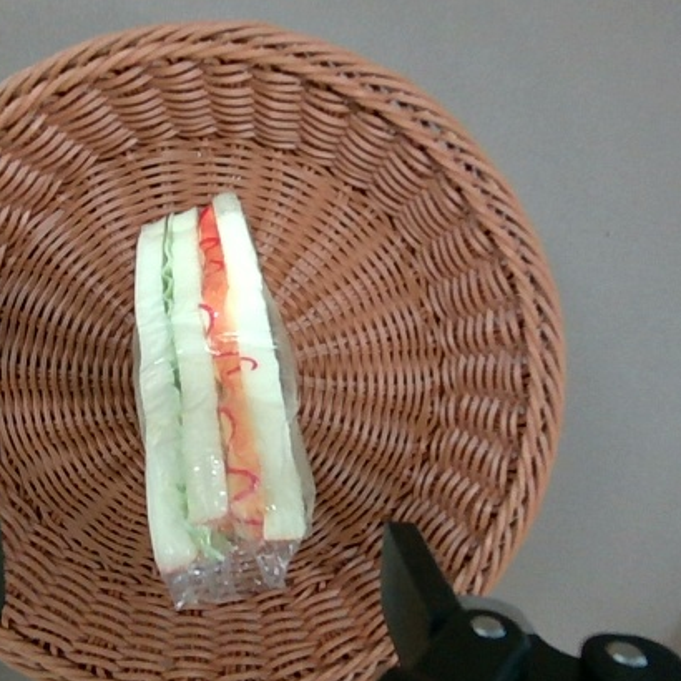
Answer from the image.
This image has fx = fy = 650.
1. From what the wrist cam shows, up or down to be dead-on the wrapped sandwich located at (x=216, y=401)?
up
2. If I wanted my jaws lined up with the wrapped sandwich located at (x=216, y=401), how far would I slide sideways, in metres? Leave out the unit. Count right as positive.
0.003
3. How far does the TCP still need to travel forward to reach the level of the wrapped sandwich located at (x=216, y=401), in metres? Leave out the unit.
0.052
